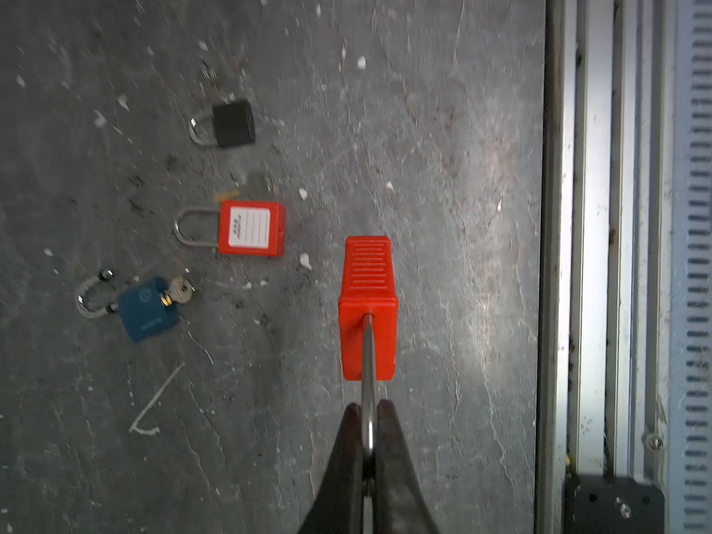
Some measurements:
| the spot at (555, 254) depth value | 23.5 centimetres. |
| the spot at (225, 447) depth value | 25.8 centimetres. |
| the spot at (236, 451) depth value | 25.7 centimetres. |
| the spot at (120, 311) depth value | 24.6 centimetres. |
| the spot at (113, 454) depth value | 26.5 centimetres. |
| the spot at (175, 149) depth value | 25.4 centimetres. |
